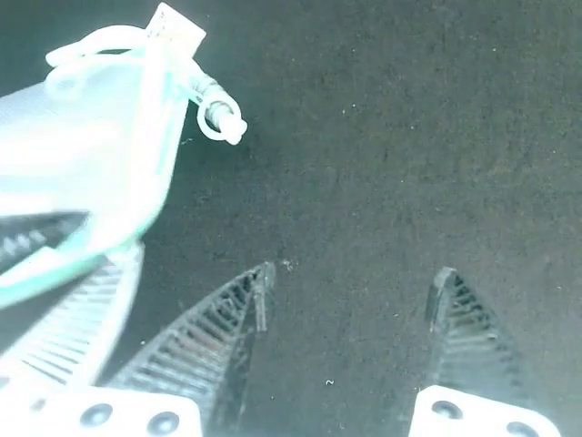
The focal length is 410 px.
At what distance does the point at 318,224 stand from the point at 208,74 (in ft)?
0.365

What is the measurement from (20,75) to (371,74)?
0.215 meters

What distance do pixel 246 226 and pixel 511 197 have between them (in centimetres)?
15.6

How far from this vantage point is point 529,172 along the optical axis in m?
0.235

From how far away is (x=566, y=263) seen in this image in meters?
0.237

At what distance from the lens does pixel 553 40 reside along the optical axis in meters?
0.229

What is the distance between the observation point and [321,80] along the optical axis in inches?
9.47

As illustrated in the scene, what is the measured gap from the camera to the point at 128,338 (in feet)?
0.865

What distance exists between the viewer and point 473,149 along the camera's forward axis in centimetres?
23.6

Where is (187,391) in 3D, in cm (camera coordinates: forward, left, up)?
(8.5, 2.3, -3.6)

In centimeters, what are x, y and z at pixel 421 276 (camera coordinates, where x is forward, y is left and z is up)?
(24.4, -7.2, -3.4)

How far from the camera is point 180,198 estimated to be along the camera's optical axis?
253mm

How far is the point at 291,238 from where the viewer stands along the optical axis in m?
0.250

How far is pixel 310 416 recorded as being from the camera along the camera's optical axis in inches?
10.13

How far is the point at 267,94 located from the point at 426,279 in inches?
5.71

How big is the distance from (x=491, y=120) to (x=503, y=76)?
25mm

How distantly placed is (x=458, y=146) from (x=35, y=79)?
0.846 feet

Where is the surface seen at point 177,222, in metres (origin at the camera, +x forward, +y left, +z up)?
(0.255, 0.076, -0.002)
